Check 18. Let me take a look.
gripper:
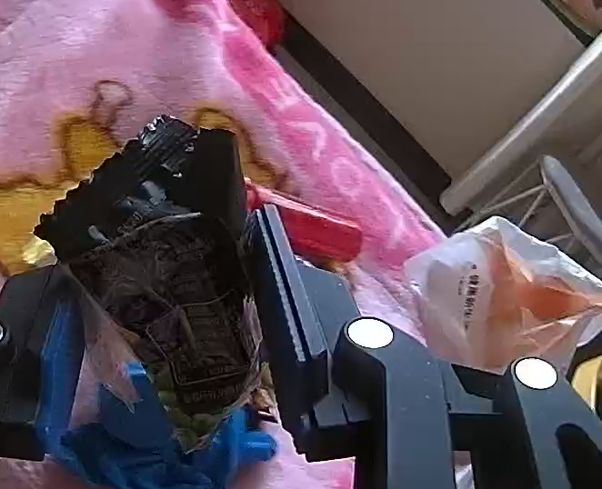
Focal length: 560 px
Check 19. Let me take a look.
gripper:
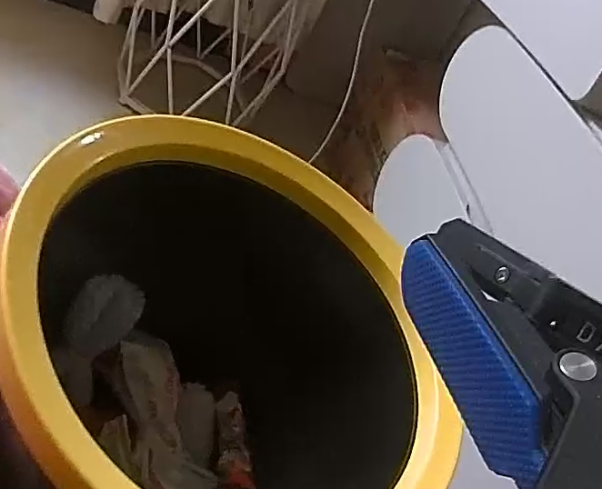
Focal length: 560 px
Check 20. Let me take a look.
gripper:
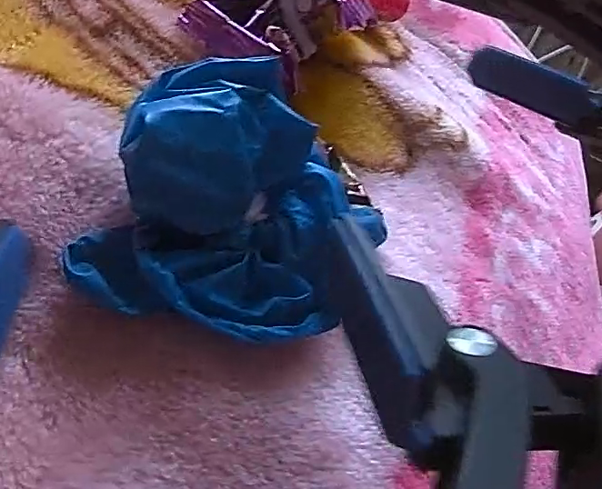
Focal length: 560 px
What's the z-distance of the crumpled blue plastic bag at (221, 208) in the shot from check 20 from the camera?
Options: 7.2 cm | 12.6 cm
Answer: 12.6 cm
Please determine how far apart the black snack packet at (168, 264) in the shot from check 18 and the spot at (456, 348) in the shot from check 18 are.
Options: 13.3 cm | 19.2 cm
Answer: 13.3 cm
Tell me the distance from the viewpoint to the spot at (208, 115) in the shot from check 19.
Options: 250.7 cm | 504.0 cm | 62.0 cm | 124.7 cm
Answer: 124.7 cm
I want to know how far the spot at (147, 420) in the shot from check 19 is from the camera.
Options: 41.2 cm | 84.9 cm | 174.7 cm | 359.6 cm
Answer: 41.2 cm
